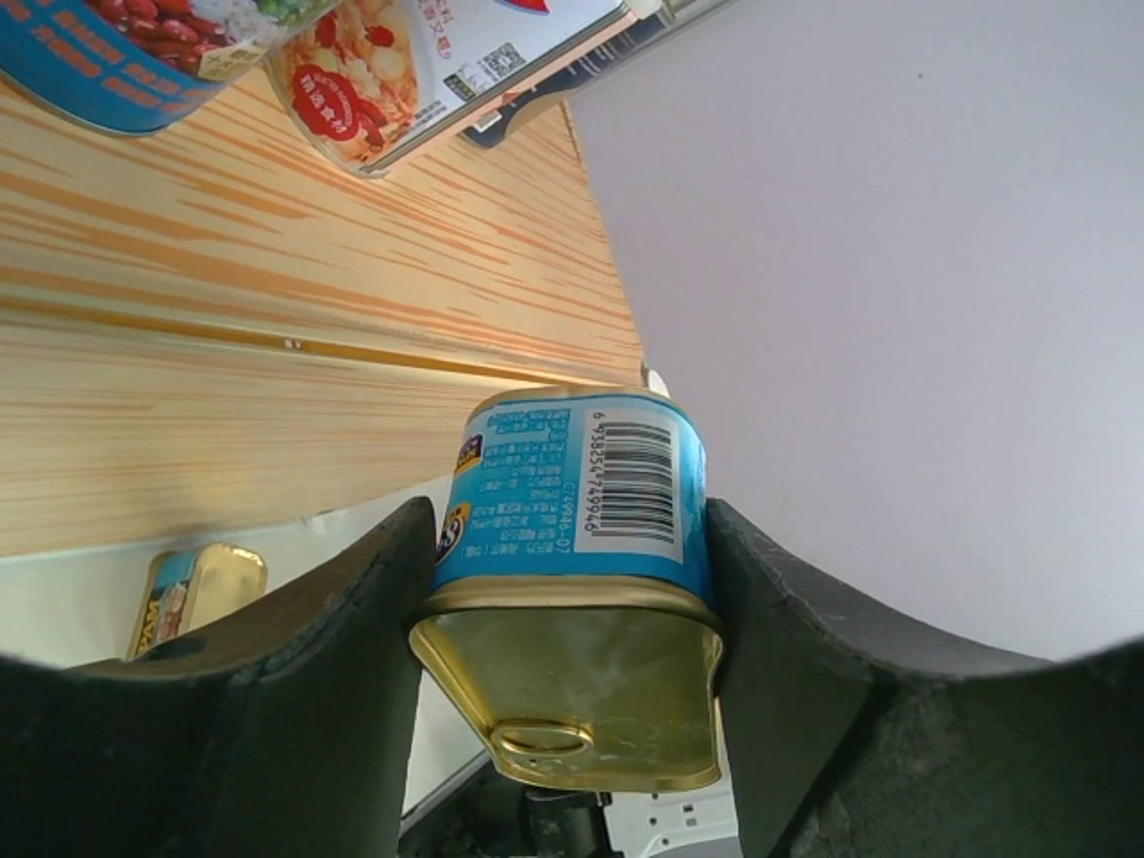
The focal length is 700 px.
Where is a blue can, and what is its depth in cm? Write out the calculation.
Location: (578, 481)
Edge pixels: (453, 483), (704, 498)
Size in the image = √((704 - 453)² + (498 - 483)²) = 251 px
Real size ≈ 4.6 cm
Distance from the camera = focal length · real size / size in the image = 700 · 4.6 / 251 = 12.8 cm
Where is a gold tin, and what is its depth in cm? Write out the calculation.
Location: (581, 674)
Edge pixels: (430, 670), (713, 678)
Size in the image = √((713 - 430)² + (678 - 670)²) = 283 px
Real size ≈ 5.1 cm
Distance from the camera = focal length · real size / size in the image = 700 · 5.1 / 283 = 12.6 cm
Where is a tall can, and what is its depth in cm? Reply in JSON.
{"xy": [126, 67], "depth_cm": 14.6}
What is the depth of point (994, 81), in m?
0.696
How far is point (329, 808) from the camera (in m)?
0.078
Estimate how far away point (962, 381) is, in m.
0.723
